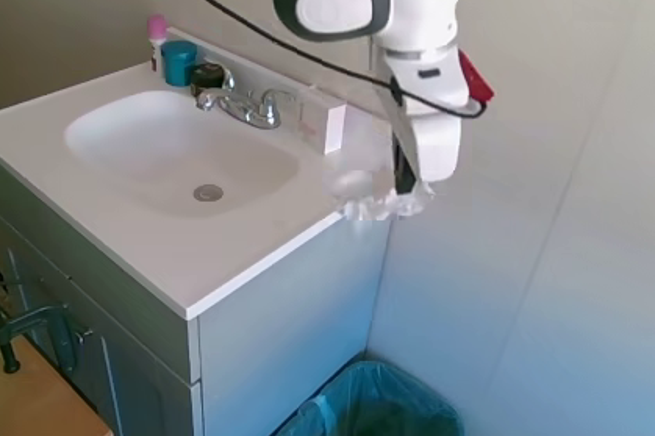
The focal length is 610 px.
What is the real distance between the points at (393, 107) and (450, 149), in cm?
10.2
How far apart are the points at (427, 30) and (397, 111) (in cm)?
10.5
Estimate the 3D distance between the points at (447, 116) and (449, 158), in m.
0.04
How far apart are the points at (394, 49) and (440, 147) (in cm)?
10.4
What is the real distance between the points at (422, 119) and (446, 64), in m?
0.06
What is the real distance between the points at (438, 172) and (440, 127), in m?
0.05
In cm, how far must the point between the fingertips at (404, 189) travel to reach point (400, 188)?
1.6
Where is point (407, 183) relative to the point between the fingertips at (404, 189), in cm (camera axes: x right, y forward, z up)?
-0.1, -2.0, 0.7
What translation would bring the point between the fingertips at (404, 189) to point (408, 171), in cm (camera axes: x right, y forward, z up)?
-0.3, -3.8, 2.2
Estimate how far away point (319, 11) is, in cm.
55.2
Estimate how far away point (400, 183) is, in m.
0.73
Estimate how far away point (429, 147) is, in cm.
58.6
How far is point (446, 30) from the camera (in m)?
0.58
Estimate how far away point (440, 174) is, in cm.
60.6
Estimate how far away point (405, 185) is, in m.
0.73
